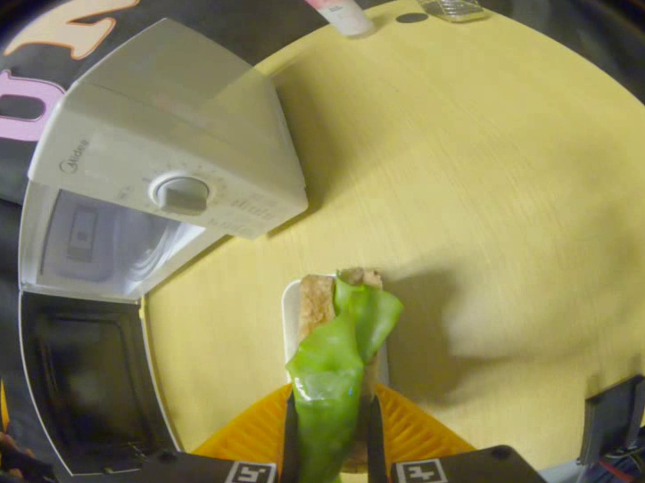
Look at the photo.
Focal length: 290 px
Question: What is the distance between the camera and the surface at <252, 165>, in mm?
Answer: 214

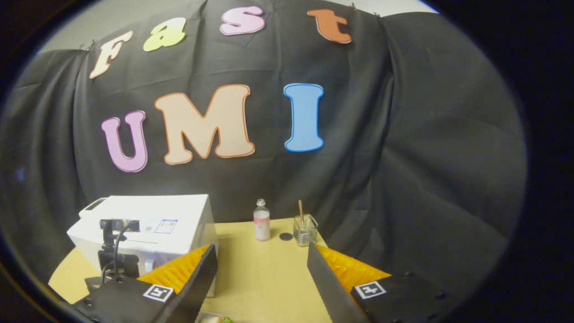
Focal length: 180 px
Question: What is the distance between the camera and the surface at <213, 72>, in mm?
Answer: 551

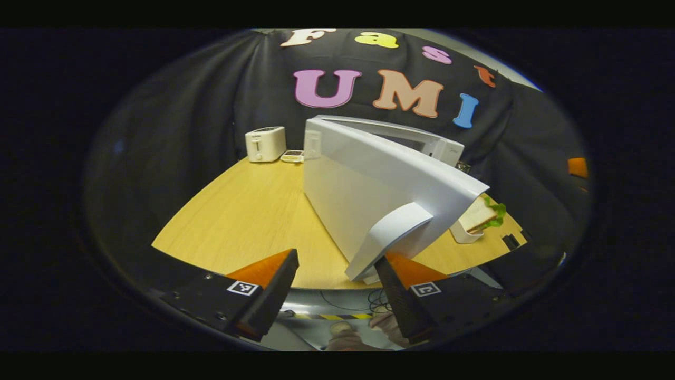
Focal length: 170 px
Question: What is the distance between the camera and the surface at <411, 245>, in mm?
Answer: 130

